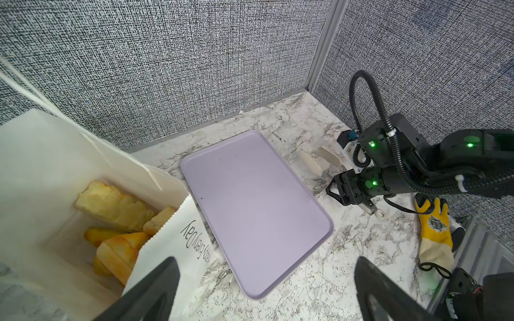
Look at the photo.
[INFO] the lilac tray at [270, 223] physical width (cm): 26.9
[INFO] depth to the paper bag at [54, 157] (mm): 232
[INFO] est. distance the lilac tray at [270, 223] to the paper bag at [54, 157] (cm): 38.5
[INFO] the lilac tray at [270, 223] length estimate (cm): 38.0
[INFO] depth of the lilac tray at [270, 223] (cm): 44.2
